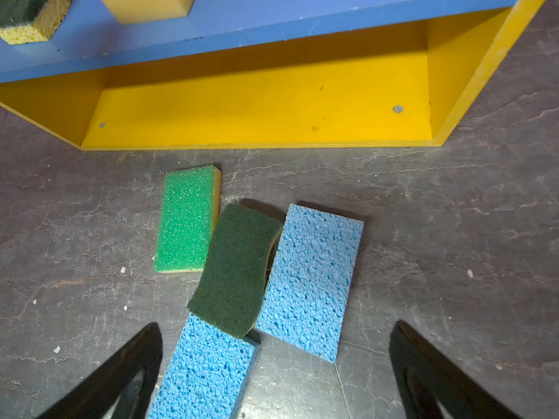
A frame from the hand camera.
As for the surface at (96, 268) and the dark scourer @ (234, 269), the farther away is the surface at (96, 268).
For the surface at (150, 240) versus the surface at (14, 196), closer to the camera is the surface at (150, 240).
In this image, the depth of the surface at (280, 113) is roughly 28.9cm.
From the look of it, the surface at (334, 322) is 20.9cm from the camera.
Comparing how far the surface at (443, 290) and the surface at (456, 381) are from the camera, the nearer is the surface at (456, 381).
